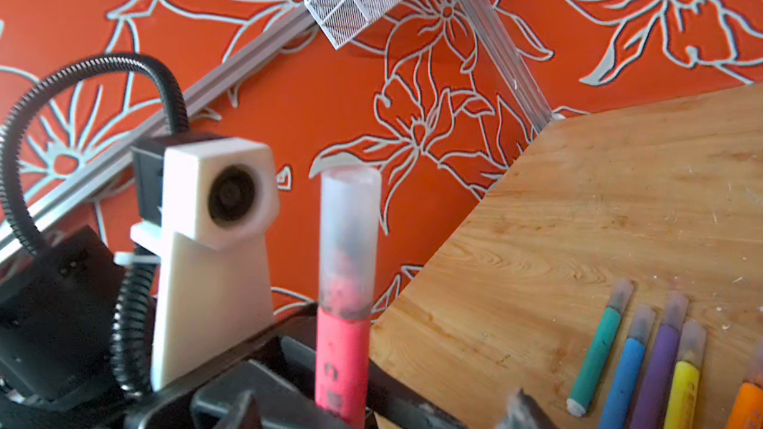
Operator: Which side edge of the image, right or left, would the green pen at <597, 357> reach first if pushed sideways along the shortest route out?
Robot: right
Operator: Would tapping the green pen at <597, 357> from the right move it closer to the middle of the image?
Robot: yes
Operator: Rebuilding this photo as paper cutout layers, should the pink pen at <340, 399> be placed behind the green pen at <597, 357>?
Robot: no
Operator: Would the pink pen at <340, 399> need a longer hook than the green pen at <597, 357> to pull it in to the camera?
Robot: no
